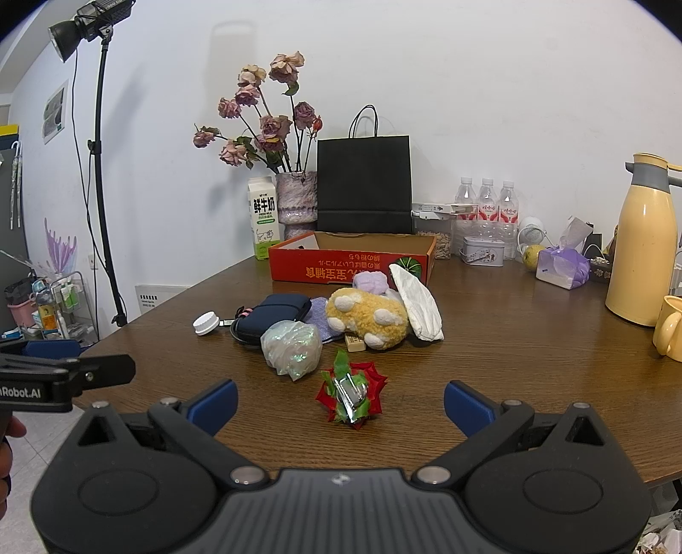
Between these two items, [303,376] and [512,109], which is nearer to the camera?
[303,376]

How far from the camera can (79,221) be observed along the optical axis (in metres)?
1.26

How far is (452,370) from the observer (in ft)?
1.09

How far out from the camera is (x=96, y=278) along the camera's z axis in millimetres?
1363

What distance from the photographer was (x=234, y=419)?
0.27 metres

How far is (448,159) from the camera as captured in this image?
0.79 meters

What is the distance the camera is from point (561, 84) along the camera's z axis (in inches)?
22.86

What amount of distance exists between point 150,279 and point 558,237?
1580mm

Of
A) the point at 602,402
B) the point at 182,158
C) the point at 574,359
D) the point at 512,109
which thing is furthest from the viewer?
the point at 182,158

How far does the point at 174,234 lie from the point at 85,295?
3.083 feet

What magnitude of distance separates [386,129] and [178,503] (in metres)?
0.94

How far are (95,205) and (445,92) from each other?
162.1 centimetres

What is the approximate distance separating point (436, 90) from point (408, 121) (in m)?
0.13

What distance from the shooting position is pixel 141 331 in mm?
452

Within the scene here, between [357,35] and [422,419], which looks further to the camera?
[357,35]

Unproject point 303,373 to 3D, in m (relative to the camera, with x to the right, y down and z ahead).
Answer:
(-0.039, 0.067, 0.319)

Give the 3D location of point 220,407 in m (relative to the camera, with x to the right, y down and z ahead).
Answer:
(-0.046, 0.037, 0.108)

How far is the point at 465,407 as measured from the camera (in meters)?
0.11

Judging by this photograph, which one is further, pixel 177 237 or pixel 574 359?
pixel 177 237

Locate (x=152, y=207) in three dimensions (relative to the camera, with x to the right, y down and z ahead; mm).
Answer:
(-786, -417, 1100)

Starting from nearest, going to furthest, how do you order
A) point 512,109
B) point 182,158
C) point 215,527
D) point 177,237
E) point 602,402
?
1. point 215,527
2. point 602,402
3. point 512,109
4. point 182,158
5. point 177,237

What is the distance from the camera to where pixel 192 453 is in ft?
0.20

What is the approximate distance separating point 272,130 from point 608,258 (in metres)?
0.98
